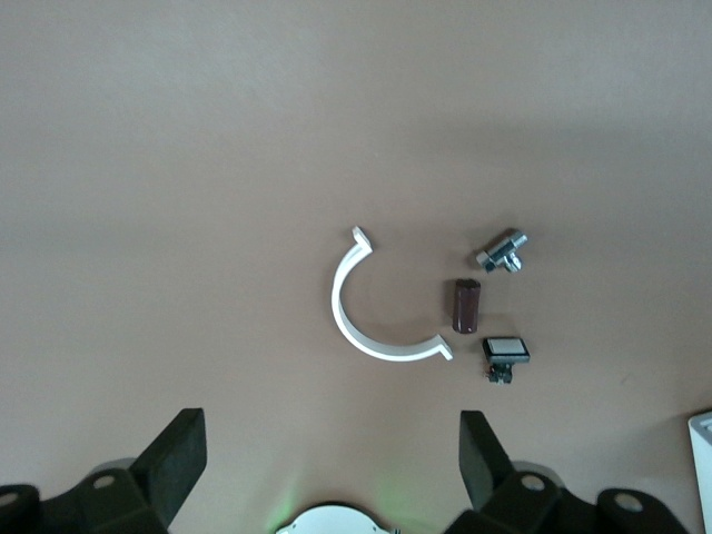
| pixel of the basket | no basket in view |
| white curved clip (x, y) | 348,330 |
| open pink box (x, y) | open pink box not visible |
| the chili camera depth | not in view |
